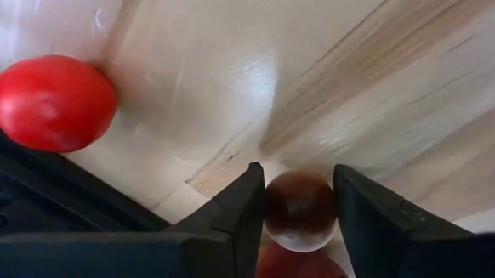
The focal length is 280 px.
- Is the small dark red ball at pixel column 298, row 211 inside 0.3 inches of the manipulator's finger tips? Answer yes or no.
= No.
